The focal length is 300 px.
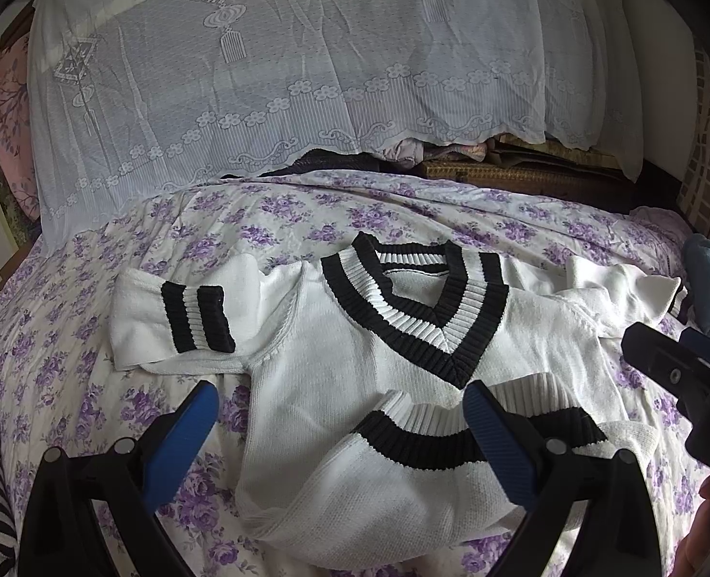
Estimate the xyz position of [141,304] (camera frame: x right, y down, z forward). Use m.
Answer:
(-0.197, 0.012, 0.222)

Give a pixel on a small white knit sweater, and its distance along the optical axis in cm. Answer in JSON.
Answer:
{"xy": [345, 371], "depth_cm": 23.8}

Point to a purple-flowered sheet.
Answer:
(79, 371)

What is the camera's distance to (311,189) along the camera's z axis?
53.8 centimetres

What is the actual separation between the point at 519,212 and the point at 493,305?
23.2 centimetres

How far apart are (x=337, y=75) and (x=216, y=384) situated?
63.7cm

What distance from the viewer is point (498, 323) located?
0.26 m

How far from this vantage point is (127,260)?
0.41 m

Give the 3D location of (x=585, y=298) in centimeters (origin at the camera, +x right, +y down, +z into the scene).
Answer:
(26.6, 0.8, 26.5)

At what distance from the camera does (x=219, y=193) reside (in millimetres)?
524

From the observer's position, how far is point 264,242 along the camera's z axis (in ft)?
1.34

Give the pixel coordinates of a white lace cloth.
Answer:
(272,81)

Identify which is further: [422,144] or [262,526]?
[422,144]

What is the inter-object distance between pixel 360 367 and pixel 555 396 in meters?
0.15

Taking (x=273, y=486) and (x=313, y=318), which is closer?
(x=273, y=486)

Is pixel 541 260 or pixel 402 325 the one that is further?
pixel 541 260

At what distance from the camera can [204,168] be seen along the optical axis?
632mm

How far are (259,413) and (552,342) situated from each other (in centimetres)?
27.5

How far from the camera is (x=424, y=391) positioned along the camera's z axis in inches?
8.65

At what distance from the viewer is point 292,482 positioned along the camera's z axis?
0.17 metres
